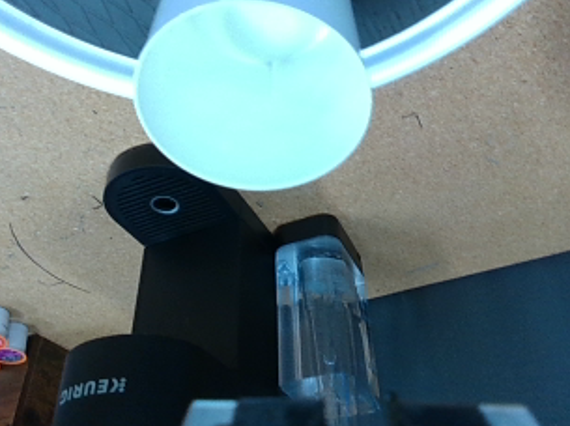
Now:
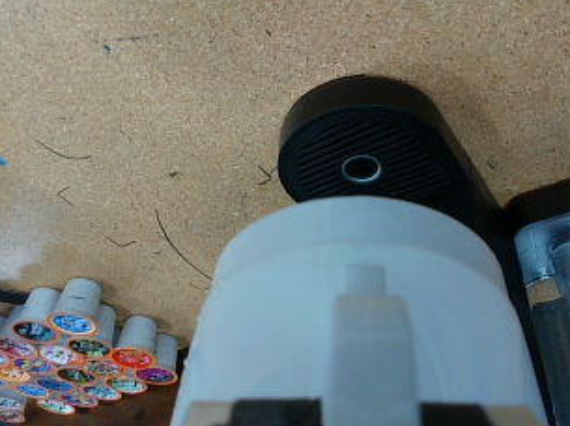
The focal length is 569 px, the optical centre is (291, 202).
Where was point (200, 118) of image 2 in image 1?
[46, 161]
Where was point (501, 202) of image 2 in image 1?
[271, 229]
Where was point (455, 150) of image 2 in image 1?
[227, 196]
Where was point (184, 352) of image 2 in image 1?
[34, 337]
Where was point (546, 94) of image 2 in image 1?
hidden
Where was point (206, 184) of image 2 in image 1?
[51, 206]
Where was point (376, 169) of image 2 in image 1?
[175, 205]
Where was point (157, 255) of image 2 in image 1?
[10, 257]
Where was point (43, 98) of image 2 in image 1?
out of view
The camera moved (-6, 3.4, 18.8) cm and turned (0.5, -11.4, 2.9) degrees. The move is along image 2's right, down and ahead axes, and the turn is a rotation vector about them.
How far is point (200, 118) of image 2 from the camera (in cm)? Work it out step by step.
Match in image 1: (46, 161)
Lens distortion: small
Without the rotation = (46, 161) rotated by (-0.5, 11.4, -2.9) degrees = (170, 177)
Parallax in y = 177 − 118 = 59 px
Pixels from centre = 177 − 202 = -25 px
Depth = (focal length × move down − pixels from centre × move ahead) ÷ parallax = (569 × 3.4 − (-25) × 18.8) ÷ 59 = (1934.6 − (-470)) ÷ 59 = 2404.6 ÷ 59 = 40.8 cm
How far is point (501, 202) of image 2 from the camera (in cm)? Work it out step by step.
Match in image 1: (271, 229)
Lens distortion: small
Without the rotation = (271, 229) rotated by (-0.5, 11.4, -2.9) degrees = (387, 232)
Parallax in x = 387 − 501 = -114 px
Pixels from centre = 387 − 291 = 96 px
Depth = (focal length × move right − pixels from centre × move ahead) ÷ parallax = (569 × (-6) − 96 × 18.8) ÷ (-114) = (-3414 − 1804.8) ÷ (-114) = -5218.8 ÷ (-114) = 45.8 cm
